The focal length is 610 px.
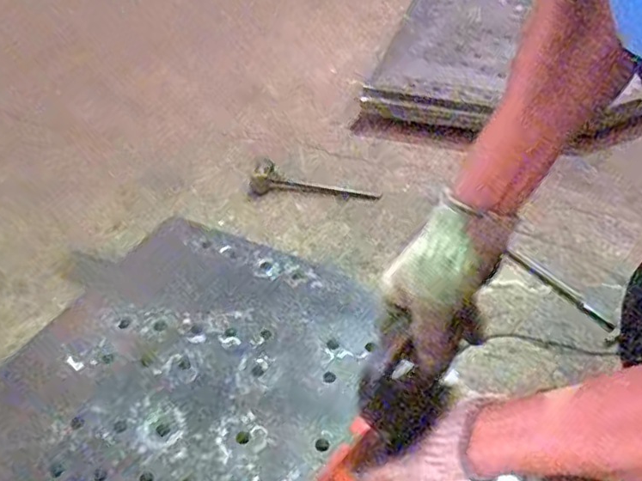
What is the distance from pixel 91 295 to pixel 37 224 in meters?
0.30

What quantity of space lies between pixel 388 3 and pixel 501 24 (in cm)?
46.9

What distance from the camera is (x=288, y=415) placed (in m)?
1.05

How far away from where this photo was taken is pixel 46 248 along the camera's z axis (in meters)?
1.48

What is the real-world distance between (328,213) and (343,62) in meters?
0.73

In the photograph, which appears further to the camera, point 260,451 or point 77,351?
point 77,351

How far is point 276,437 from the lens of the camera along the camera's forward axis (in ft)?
3.34

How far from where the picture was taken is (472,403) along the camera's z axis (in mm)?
506

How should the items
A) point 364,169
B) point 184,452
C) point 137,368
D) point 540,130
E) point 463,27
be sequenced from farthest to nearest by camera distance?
point 463,27 → point 364,169 → point 137,368 → point 184,452 → point 540,130

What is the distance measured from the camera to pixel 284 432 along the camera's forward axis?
102.6 cm

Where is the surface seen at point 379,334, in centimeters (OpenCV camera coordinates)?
(11.2, 18.0, 115.8)

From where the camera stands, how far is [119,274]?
1318 mm

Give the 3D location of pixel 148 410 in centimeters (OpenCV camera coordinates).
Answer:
(-30.0, 29.5, 105.2)

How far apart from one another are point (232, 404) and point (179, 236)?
49.3 centimetres

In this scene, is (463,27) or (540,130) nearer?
(540,130)

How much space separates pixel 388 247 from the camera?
4.862ft

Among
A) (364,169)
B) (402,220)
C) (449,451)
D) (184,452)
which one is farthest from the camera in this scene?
(364,169)

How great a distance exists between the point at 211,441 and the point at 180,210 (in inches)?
27.26

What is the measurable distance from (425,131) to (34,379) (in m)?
1.30

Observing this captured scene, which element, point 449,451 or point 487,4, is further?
point 487,4

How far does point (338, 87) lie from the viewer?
2.05 meters

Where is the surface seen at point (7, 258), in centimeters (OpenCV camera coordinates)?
(-73.5, 4.3, 141.9)

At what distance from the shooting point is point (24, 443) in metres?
0.99
